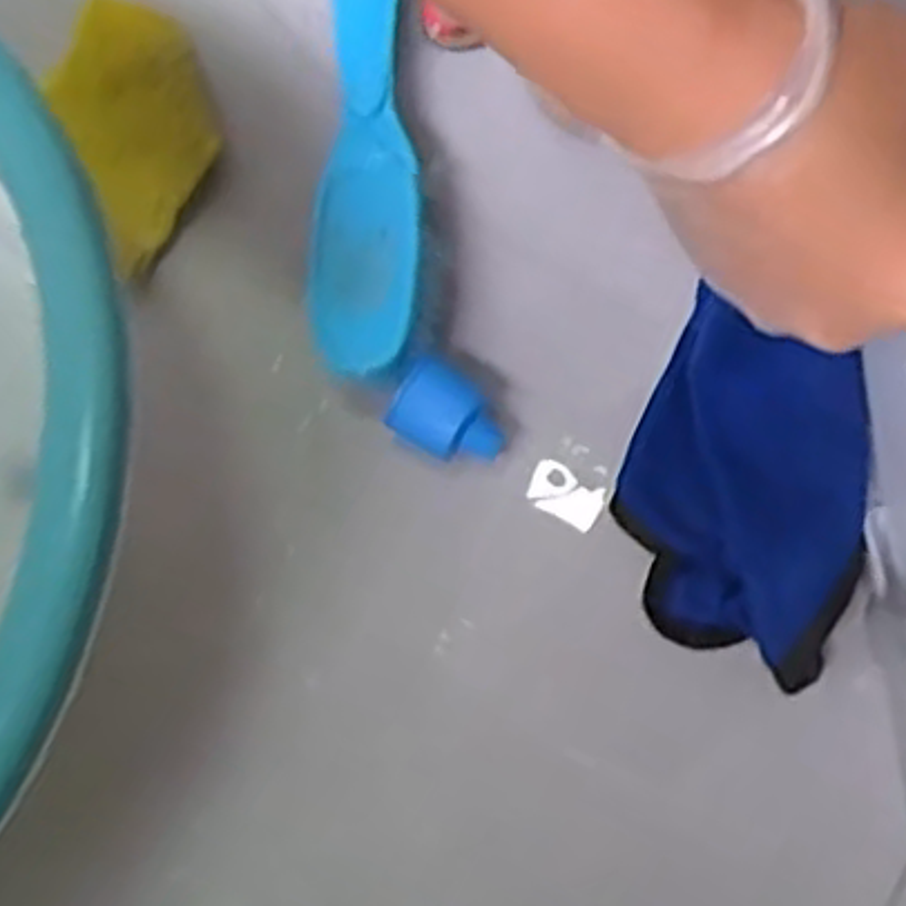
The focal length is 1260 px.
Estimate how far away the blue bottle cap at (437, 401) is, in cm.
45.4
